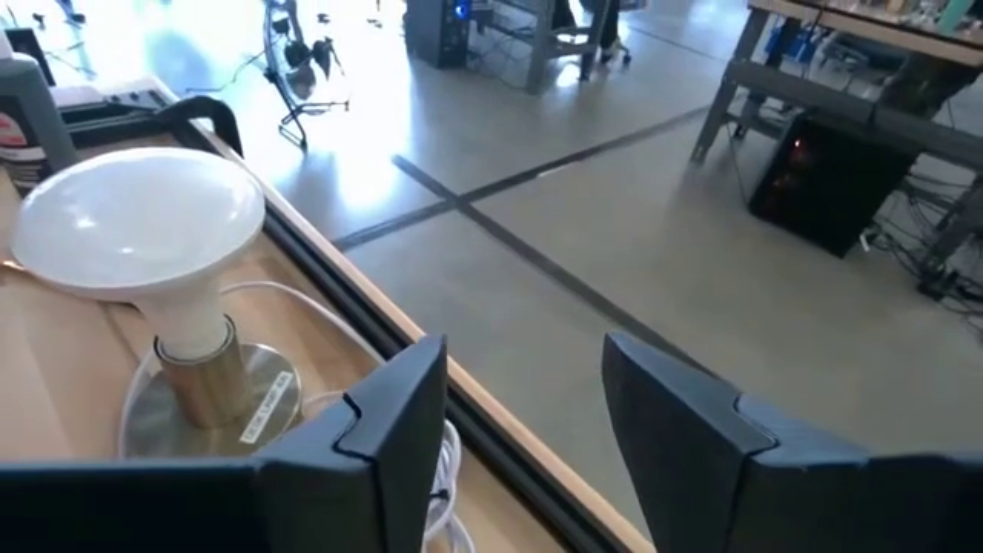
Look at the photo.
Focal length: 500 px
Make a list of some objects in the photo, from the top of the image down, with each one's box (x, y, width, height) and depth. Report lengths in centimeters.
black wheeled stand: [264, 69, 86, 83]; 245.0 cm
black computer tower: [750, 114, 167, 143]; 209.5 cm
wooden workbench: [0, 135, 653, 418]; 33.7 cm
white lamp: [12, 147, 289, 309]; 20.1 cm

